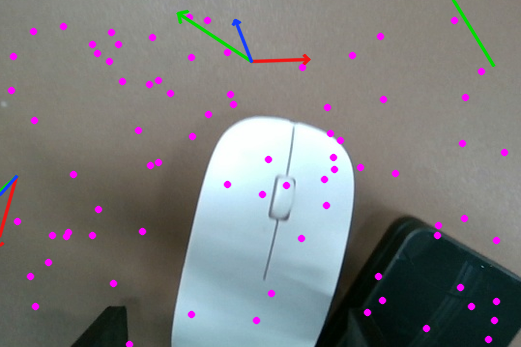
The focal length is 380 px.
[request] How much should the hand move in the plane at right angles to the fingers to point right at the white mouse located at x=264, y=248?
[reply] Right 11 millimeters and up 38 millimeters
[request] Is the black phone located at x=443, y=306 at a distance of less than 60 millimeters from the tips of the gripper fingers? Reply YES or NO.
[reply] NO
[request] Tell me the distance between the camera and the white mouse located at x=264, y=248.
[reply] 137 millimeters
